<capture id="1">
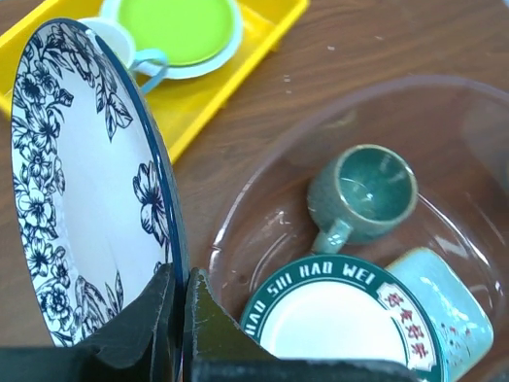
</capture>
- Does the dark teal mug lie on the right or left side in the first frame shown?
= right
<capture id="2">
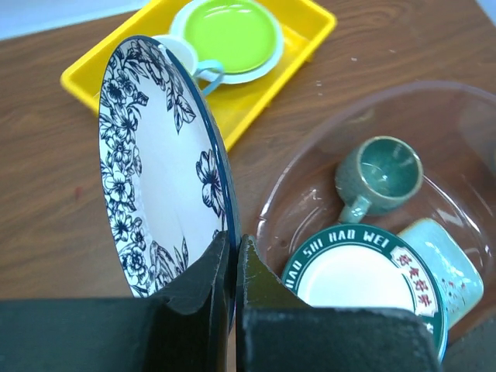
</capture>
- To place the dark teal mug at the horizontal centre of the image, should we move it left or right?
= left
